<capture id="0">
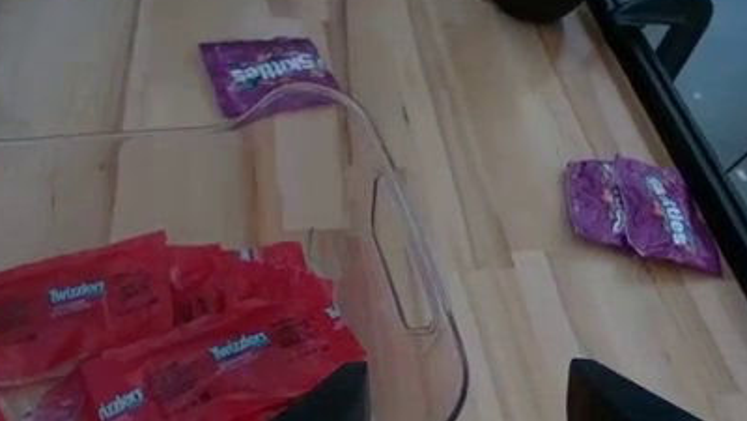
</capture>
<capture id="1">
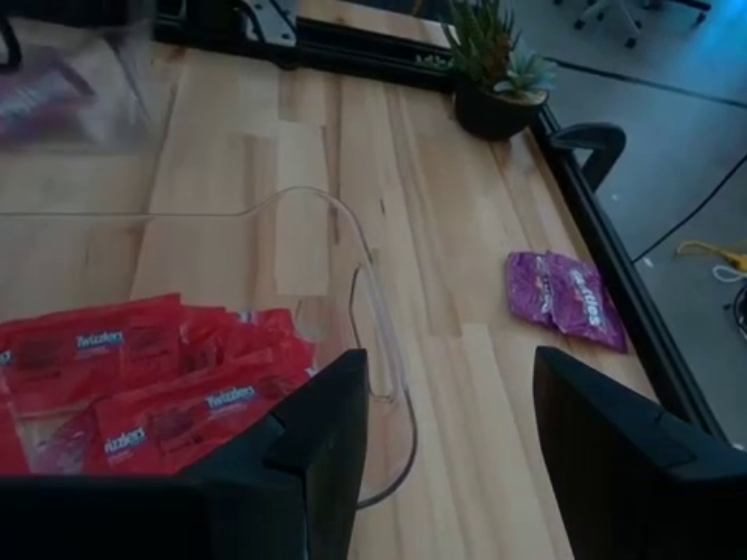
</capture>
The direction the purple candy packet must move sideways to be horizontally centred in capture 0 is left.
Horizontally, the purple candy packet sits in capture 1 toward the right.
